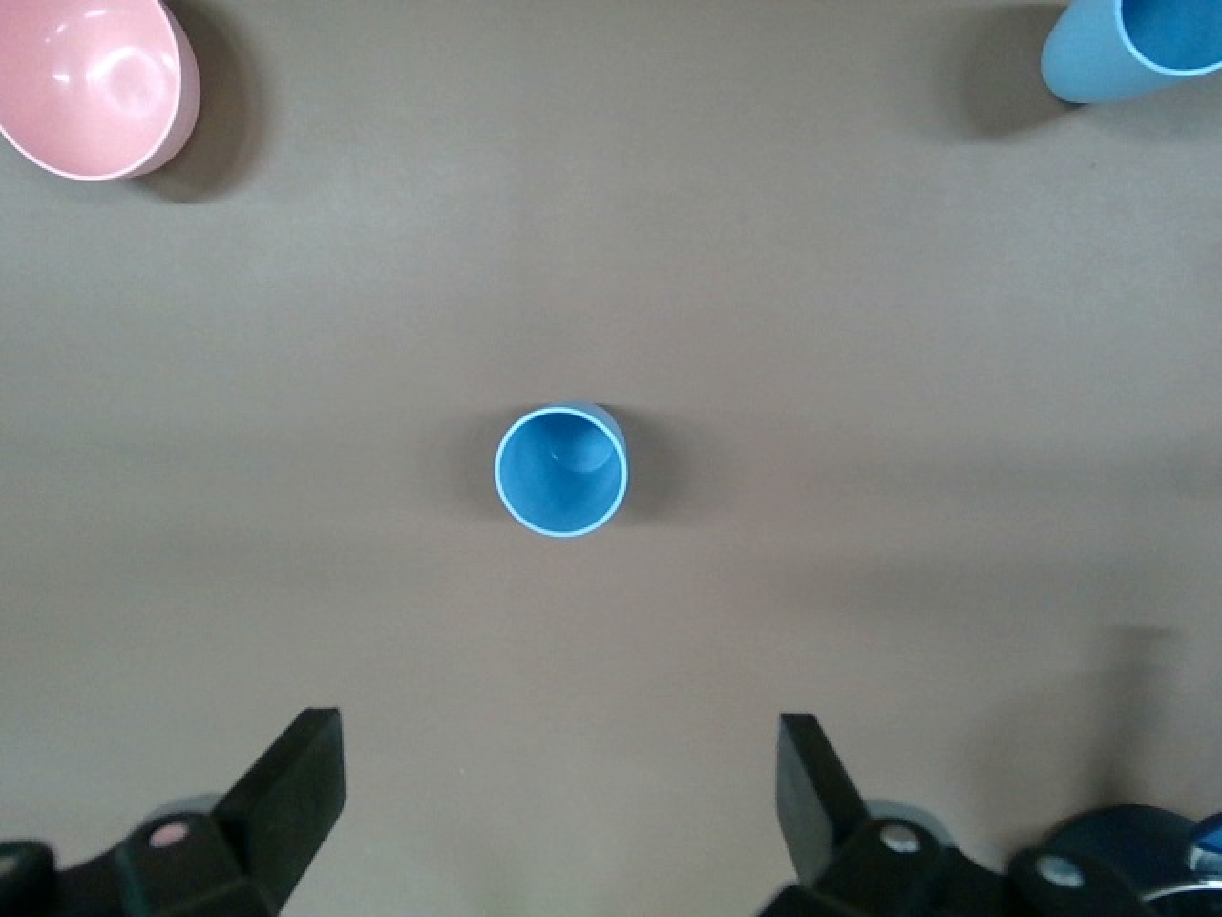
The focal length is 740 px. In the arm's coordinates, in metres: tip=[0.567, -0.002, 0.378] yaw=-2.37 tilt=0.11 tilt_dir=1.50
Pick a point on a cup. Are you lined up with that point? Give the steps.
Cup: pixel (562, 459)
Going straight down, the gripper lands at: (640, 443)
Error right in the image ≈ -0.056 m
Error up in the image ≈ -0.011 m
Image right, in the arm's axes = (cos(yaw), sin(yaw)) = (cos(-2.37), sin(-2.37)) = (-0.717, -0.697)
Image up, in the arm's axes = (-sin(yaw), cos(yaw)) = (0.697, -0.717)
Move = error right * image right + error up * image up = -0.056 * (-0.717, -0.697) + (-0.011) * (0.697, -0.717) = (0.032, 0.047) m
New position = tip + move = (0.567, -0.002) + (0.032, 0.047) = (0.599, 0.045) m
Distance to move = sqrt(0.032^2 + 0.047^2) = 0.057 m
Lined up (within 0.02 m)? 0.057 >= 0.02, so no
